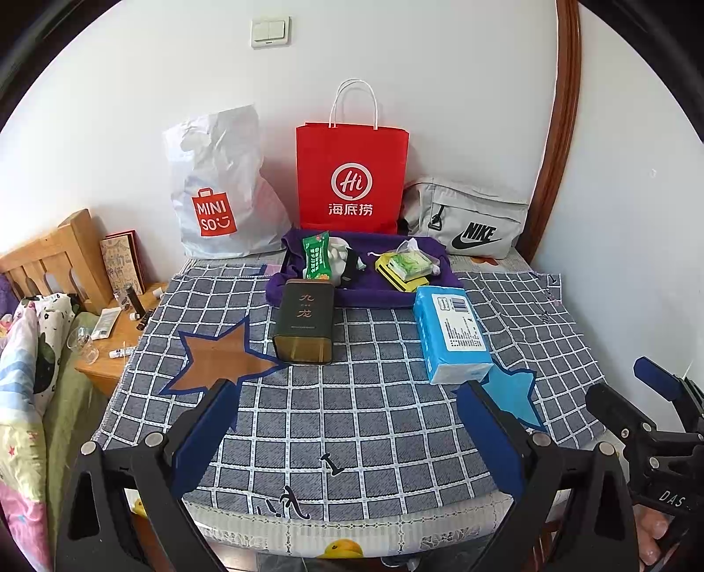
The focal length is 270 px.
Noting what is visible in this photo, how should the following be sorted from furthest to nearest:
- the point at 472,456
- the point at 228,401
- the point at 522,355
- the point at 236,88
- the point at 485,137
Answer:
the point at 485,137, the point at 236,88, the point at 522,355, the point at 472,456, the point at 228,401

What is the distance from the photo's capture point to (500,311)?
48.5 cm

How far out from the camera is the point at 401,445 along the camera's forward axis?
30.1 cm

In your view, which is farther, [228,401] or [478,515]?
[478,515]

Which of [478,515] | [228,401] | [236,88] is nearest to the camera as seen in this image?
[228,401]

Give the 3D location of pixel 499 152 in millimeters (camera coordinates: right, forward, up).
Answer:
(426, 585, 432)

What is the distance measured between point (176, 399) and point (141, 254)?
0.662 meters

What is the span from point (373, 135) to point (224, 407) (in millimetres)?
535

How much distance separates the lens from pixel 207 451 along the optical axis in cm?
7.9

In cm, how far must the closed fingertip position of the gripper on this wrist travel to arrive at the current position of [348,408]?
22.8

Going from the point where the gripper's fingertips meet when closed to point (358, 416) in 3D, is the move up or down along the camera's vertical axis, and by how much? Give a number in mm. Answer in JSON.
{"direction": "down", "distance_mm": 107}

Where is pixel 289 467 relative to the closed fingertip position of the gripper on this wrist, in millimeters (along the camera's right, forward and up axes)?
(-68, 140, -154)

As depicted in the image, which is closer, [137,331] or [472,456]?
[472,456]

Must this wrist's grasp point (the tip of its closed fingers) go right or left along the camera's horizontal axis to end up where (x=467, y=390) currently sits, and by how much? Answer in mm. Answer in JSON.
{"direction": "right", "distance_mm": 51}

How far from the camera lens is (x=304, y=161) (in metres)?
0.491

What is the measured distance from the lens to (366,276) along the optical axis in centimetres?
53.3

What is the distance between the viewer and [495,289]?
54.8cm

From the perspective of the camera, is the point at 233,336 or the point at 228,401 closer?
the point at 228,401

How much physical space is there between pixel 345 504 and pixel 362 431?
0.318ft

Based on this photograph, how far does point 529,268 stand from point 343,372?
0.622m

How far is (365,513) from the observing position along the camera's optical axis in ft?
0.762

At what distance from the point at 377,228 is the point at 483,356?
1.260 feet

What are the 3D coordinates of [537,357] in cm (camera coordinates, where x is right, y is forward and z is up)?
(35.0, 40.4, -9.5)

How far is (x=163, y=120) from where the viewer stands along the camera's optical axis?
44.6 centimetres

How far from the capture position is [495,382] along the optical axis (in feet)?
1.200

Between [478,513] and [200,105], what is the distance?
0.927m

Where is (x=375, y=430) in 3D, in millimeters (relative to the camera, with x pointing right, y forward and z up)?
(35, 313, -156)
